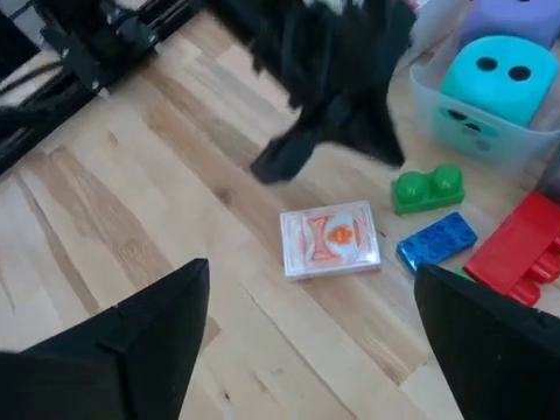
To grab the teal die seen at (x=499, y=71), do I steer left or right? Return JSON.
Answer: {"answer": "right"}
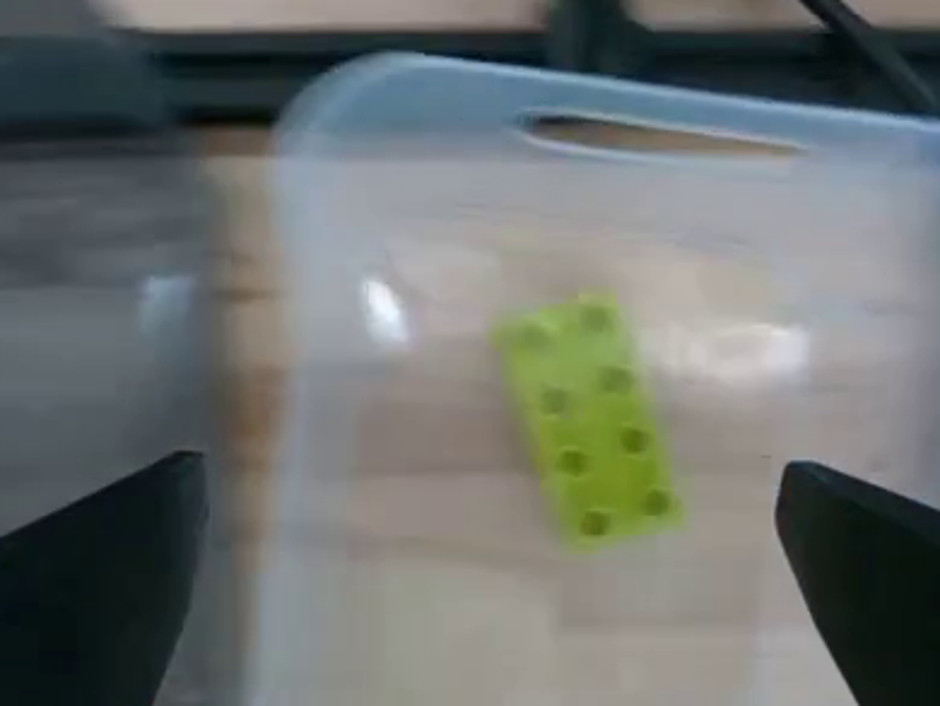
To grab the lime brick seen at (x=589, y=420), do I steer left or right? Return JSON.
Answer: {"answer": "right"}
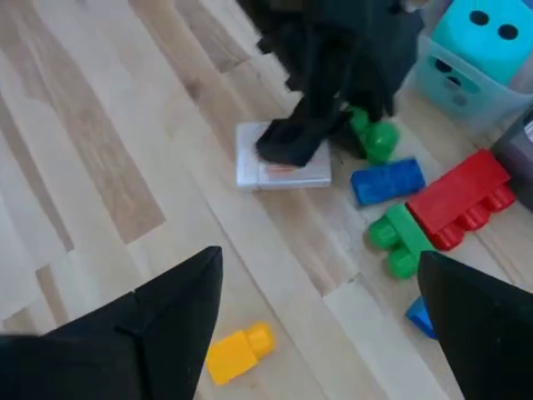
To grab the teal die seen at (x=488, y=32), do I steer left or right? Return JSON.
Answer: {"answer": "right"}
